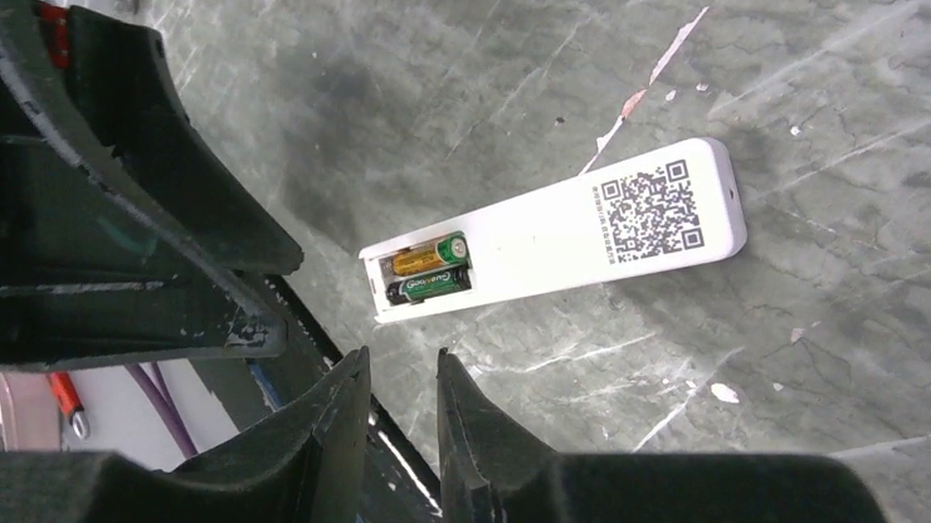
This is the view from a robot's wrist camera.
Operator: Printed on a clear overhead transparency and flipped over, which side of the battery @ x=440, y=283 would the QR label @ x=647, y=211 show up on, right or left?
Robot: Left.
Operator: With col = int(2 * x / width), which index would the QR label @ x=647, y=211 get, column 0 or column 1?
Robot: Column 1.
